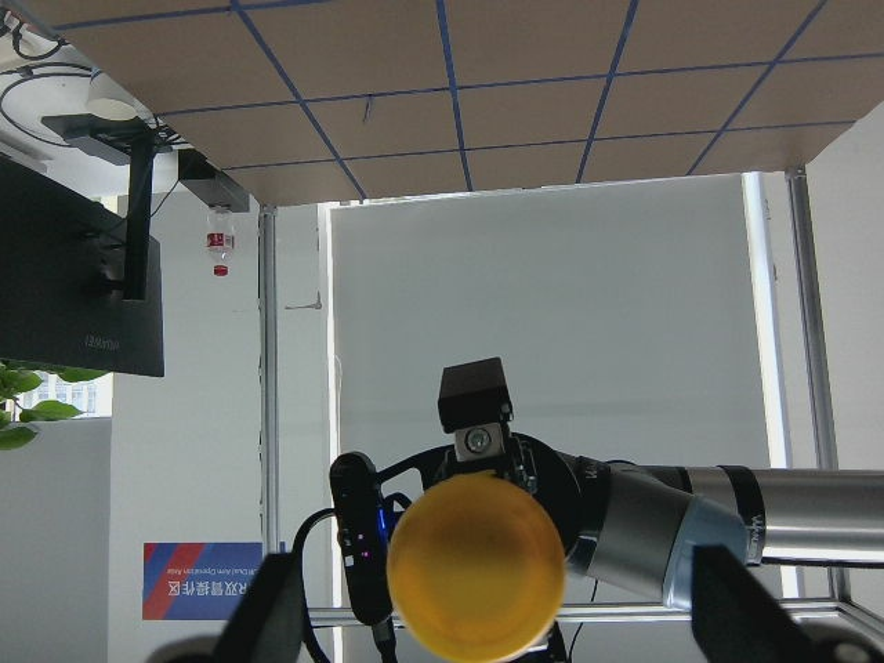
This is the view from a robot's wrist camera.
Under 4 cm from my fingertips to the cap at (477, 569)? Nope.
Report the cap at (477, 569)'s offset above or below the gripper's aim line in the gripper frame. Down by 3.6 cm.
